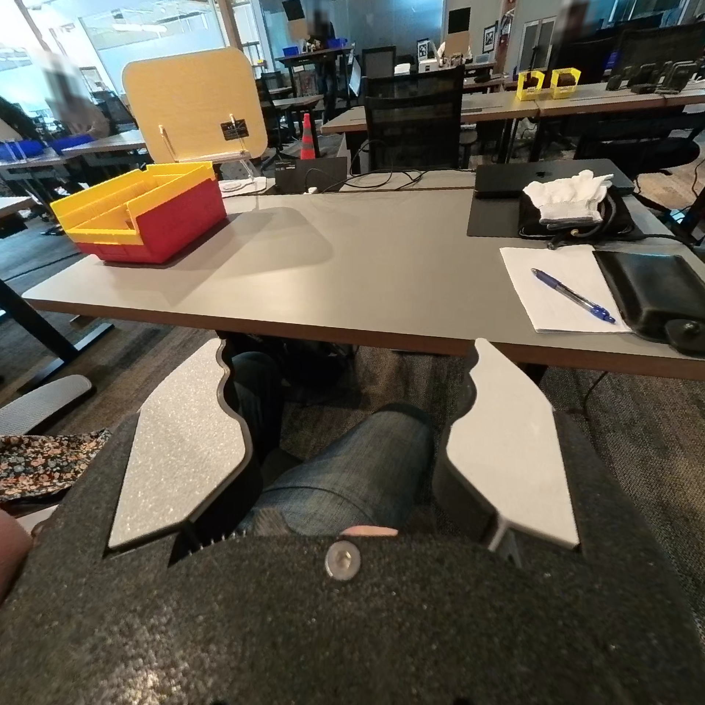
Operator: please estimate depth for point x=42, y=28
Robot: About 483.3 centimetres
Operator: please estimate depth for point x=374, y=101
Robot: About 136.2 centimetres
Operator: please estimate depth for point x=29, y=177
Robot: About 277.6 centimetres
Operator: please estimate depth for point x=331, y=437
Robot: About 118.2 centimetres
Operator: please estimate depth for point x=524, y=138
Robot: About 368.1 centimetres
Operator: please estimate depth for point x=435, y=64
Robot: About 169.0 centimetres
